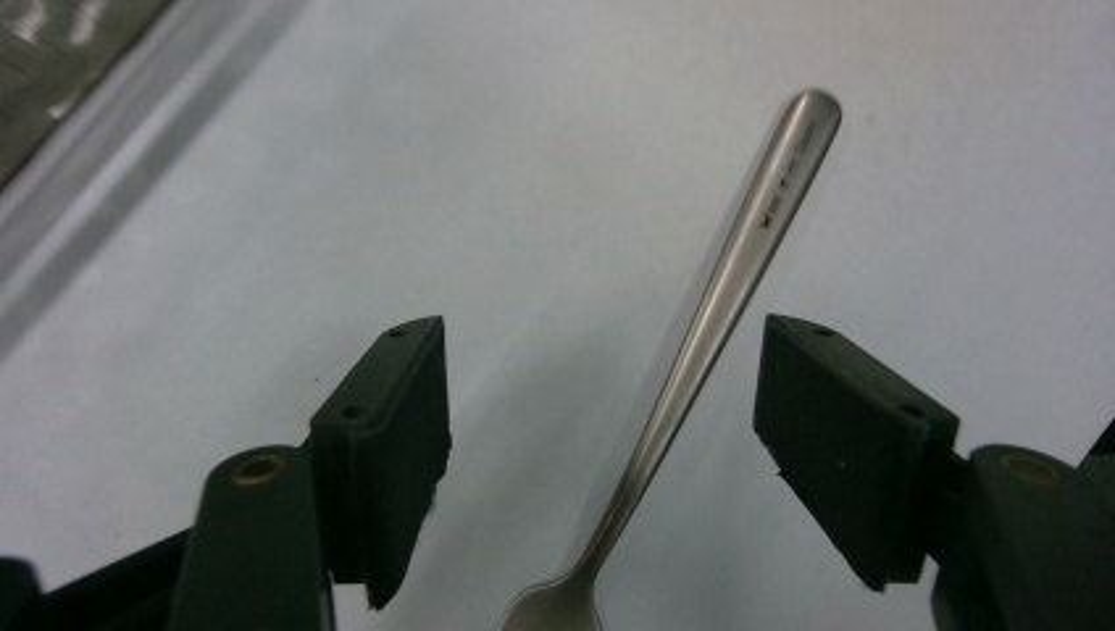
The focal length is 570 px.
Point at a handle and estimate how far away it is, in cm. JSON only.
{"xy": [800, 143], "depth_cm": 13.9}
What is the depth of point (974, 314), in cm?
13.6
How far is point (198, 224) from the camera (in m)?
0.138
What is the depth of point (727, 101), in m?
0.141
